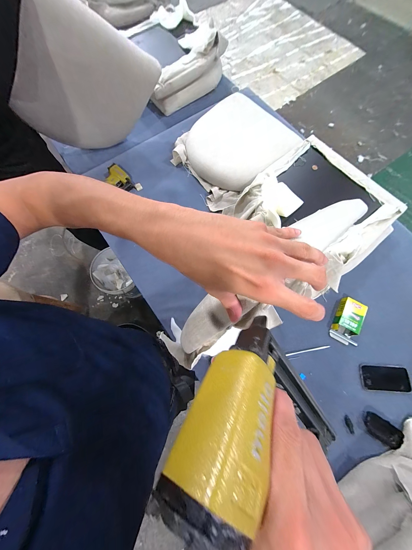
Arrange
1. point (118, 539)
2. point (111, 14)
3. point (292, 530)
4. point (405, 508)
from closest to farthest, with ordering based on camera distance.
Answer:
point (292, 530)
point (118, 539)
point (405, 508)
point (111, 14)

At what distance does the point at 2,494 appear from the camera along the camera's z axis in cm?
13.9

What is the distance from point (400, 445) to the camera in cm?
57.7

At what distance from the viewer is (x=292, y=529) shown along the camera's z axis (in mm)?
93

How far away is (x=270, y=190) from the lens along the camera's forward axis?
66.9 cm

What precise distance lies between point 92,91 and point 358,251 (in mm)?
1095

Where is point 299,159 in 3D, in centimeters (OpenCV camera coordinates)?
(35.6, -44.1, 71.6)

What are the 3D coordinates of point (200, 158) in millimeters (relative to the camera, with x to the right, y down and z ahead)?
(-25, -503, 809)

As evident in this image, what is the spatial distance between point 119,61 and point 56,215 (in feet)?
2.468

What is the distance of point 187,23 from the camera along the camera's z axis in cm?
91.7

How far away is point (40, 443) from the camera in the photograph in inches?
6.41

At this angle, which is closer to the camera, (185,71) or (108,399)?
(108,399)

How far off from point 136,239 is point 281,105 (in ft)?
8.879

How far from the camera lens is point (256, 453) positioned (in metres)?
0.102

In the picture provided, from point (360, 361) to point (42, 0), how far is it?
1.388 meters

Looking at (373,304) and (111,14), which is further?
(111,14)

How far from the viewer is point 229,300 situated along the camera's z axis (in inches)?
8.18

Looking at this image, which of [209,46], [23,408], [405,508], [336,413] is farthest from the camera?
[209,46]

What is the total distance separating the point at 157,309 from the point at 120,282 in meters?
0.616

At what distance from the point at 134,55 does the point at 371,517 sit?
1459mm

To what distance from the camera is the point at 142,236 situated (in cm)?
16.7

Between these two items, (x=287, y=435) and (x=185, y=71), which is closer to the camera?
(x=287, y=435)

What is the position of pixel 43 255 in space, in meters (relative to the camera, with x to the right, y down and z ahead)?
(-1.432, -0.173, 1.658)
